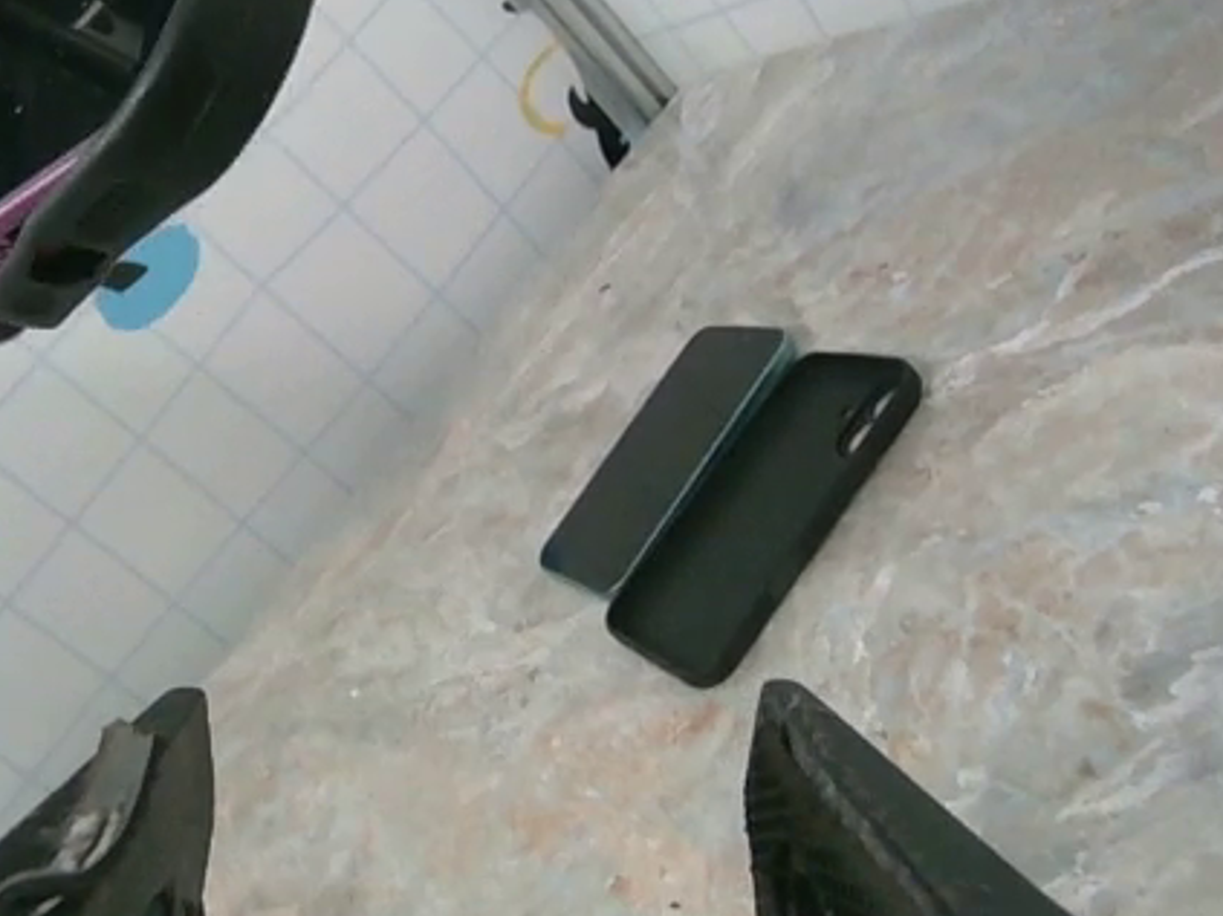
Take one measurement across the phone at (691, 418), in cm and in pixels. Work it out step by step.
Physical size ≈ 14.6 cm
Edges: (575, 582), (758, 326)
Apparent size = sqrt((758 - 575)^2 + (582 - 326)^2) = 315 px
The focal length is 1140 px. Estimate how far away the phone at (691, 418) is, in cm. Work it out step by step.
Distance = focal length * physical size / apparent size = 1140 * 14.6 / 315 = 52.8 cm
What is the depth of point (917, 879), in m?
0.062
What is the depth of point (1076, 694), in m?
0.305
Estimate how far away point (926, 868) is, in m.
0.063
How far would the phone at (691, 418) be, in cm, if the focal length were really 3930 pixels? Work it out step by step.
Distance = focal length * physical size / apparent size = 3930 * 14.6 / 315 = 182.2 cm
